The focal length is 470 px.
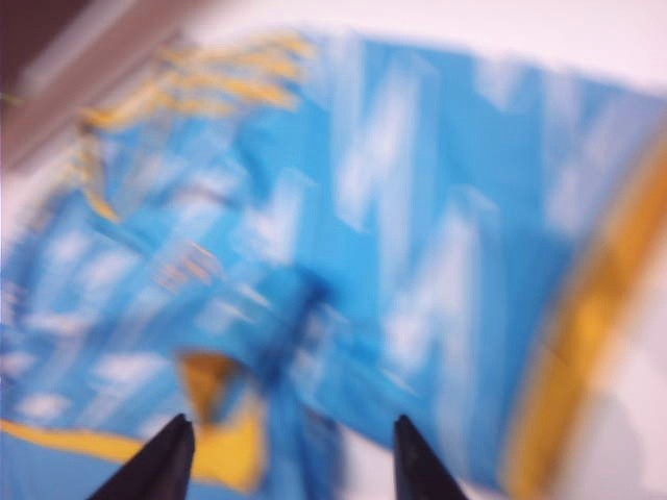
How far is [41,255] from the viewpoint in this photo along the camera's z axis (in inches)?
20.13

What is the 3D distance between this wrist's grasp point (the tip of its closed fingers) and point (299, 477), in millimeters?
171

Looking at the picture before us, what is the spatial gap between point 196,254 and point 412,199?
176 millimetres

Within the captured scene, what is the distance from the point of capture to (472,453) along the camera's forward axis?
0.651 ft

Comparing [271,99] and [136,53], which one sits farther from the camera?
[136,53]

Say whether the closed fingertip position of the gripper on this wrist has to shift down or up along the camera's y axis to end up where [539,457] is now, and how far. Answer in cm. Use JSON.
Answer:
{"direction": "down", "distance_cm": 4.3}

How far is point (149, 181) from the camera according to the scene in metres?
0.40

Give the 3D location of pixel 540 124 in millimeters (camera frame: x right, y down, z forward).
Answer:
(88, -55, 209)

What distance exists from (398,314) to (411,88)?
122 millimetres

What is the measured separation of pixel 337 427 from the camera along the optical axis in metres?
0.24

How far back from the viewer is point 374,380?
0.23m

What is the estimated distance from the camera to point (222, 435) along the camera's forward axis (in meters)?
0.28

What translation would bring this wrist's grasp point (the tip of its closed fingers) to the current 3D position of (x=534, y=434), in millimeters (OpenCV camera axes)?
(85, 35, 90)

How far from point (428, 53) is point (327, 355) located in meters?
0.17

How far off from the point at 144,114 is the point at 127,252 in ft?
0.42

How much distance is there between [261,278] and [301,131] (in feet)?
0.32

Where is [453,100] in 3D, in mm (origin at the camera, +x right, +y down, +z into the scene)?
(57, -74, 239)

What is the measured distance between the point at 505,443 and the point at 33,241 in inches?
21.15

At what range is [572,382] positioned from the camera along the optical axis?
0.594 ft

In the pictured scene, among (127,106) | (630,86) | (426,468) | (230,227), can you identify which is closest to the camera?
(426,468)

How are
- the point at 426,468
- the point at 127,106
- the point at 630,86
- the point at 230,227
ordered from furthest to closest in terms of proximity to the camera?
the point at 127,106 > the point at 230,227 > the point at 630,86 > the point at 426,468

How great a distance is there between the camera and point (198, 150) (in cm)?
36.8

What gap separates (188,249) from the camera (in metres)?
0.35

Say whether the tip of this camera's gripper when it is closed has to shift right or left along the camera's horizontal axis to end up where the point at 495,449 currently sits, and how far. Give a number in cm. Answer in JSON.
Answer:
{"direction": "right", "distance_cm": 7.2}

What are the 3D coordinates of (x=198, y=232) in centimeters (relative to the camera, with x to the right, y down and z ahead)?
(-10.3, -1.2, 34.7)

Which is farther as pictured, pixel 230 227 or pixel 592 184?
pixel 230 227

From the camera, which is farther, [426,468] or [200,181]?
[200,181]
